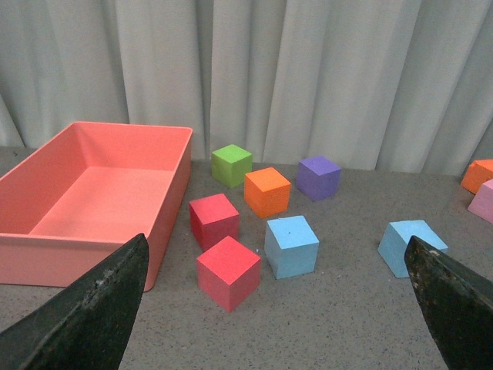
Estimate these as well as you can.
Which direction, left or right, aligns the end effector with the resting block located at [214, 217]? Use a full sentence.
To bring the tool in line with the resting block located at [214, 217], nudge it left.
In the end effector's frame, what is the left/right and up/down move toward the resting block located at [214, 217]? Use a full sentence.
The alignment correction needed for the resting block located at [214, 217] in the gripper's own frame is 5.6 cm to the left and 19.7 cm down.
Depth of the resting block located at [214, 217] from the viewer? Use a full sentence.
Seen from the camera, the resting block located at [214, 217] lies at a depth of 45.6 cm.
